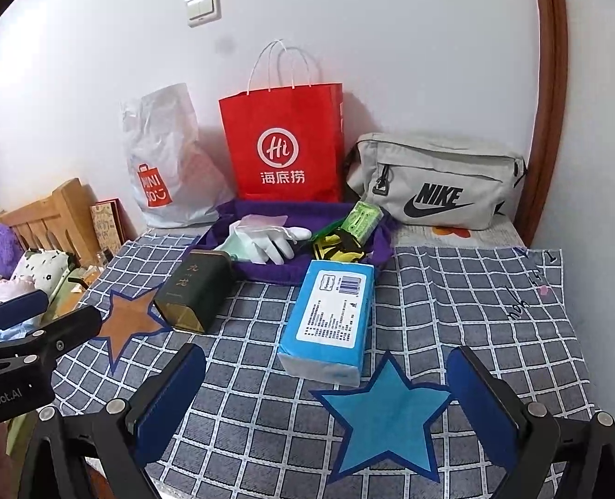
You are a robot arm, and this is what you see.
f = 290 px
(1) What's the range from the camera to the surface at column 453, row 172?
Solution: 19.2 inches
(2) Let me know whether the surface at column 172, row 183 is farther from the camera than 10 inches.
Solution: yes
(3) Estimate how far the surface at column 471, row 334 lies from the surface at column 92, row 187 in the physical scene.
Solution: 47.9 inches
(4) camera to the surface at column 96, row 343 longer than camera to the surface at column 488, row 461?
Solution: yes
(5) How far does the camera sit from the surface at column 471, row 334?
Solution: 12.9 inches
